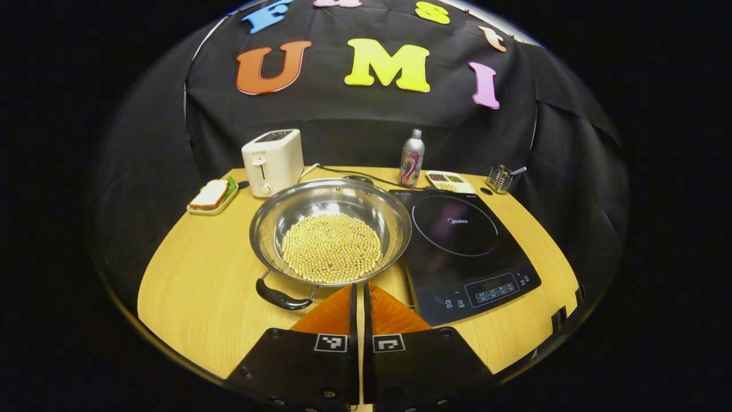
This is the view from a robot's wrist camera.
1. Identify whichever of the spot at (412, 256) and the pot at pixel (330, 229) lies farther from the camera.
pot at pixel (330, 229)
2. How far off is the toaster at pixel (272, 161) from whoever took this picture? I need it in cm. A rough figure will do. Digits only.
37
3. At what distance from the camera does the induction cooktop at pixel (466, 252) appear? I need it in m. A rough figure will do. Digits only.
0.26
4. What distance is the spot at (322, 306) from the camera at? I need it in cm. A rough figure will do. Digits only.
11
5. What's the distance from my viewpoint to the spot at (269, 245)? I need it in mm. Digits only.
276
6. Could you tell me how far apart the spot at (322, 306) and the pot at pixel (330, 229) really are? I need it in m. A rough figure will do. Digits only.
0.25
